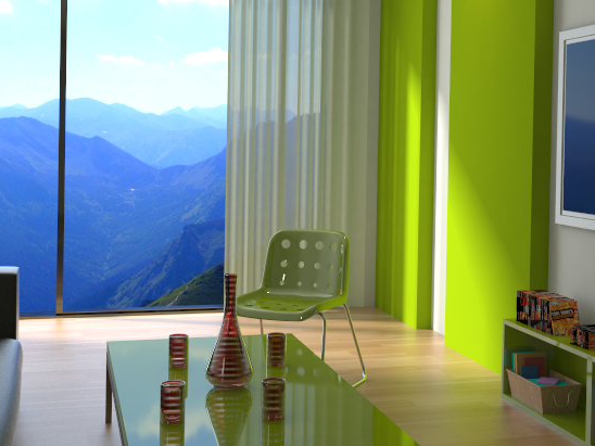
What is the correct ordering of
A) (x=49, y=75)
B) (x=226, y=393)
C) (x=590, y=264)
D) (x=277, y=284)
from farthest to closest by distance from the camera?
(x=49, y=75) > (x=277, y=284) > (x=590, y=264) > (x=226, y=393)

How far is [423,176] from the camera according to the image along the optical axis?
20.5ft

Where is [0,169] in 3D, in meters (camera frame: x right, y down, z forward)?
(-3.71, -0.68, 12.42)

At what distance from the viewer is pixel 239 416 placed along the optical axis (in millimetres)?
3112

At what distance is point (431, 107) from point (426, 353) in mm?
1633

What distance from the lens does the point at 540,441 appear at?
13.0 ft

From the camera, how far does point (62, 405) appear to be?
179 inches

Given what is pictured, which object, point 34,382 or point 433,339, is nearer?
point 34,382

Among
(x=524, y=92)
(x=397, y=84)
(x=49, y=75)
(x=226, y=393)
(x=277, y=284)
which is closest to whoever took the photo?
(x=226, y=393)

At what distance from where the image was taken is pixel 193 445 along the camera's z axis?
2820 millimetres

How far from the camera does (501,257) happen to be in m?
5.06

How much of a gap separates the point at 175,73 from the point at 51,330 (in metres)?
7.05

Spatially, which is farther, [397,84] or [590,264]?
[397,84]

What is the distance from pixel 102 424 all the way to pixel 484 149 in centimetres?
246

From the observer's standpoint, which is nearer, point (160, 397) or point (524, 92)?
point (160, 397)

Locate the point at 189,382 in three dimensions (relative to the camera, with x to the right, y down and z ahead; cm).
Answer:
(-38, 57, 354)

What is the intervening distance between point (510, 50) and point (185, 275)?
28.5ft

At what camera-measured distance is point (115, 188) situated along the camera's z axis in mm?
12815

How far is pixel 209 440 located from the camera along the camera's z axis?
113 inches

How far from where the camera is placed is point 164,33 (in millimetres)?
12740

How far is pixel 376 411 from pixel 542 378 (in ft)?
5.15

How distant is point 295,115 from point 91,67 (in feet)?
21.3

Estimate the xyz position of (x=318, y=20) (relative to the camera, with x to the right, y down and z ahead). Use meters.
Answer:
(0.15, -1.45, 6.80)
